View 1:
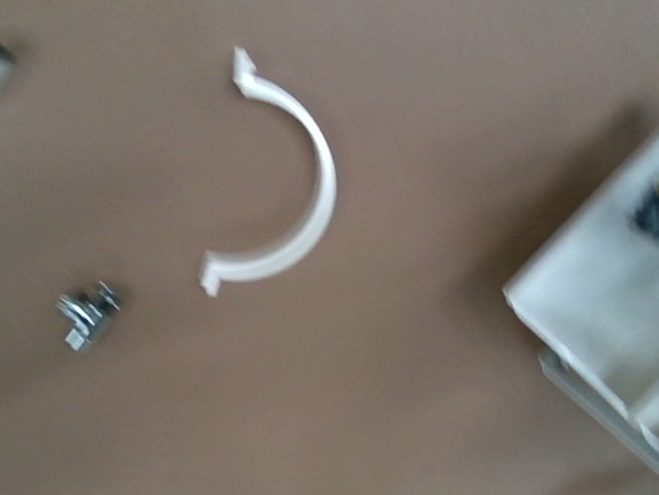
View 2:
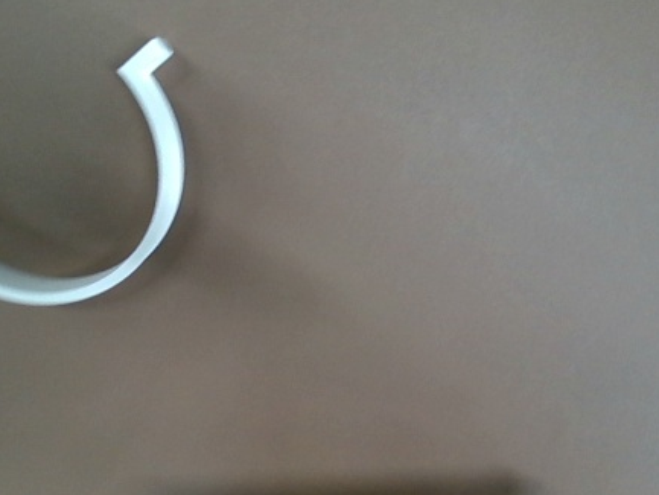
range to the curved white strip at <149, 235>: 33 cm
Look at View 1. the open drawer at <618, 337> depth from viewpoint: 54 cm
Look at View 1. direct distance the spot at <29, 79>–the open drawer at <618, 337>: 54 cm
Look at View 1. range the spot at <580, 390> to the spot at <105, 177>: 46 cm
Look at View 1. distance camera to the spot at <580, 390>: 55 cm
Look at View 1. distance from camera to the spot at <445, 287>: 57 cm
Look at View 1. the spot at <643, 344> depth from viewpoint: 53 cm
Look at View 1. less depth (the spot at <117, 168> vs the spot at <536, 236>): the spot at <117, 168>
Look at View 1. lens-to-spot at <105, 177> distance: 47 cm
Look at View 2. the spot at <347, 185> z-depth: 35 cm
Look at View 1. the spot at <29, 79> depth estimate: 44 cm
